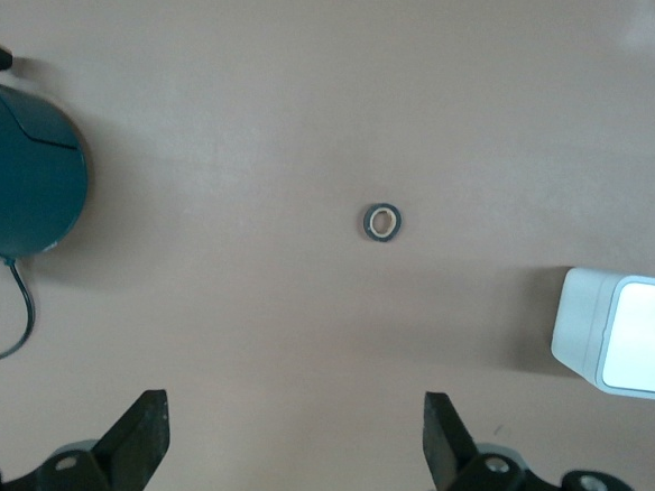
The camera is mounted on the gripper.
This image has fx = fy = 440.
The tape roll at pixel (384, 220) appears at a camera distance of 62.4cm.
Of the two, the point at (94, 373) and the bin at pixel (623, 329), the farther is the point at (94, 373).
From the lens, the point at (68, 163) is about 55.2cm away.
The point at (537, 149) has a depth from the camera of 62.2cm.
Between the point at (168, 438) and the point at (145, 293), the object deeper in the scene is the point at (145, 293).
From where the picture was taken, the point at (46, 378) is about 63.2cm away.
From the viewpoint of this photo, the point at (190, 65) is 59.9cm away.
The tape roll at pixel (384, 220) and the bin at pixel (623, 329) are 32.5cm apart.
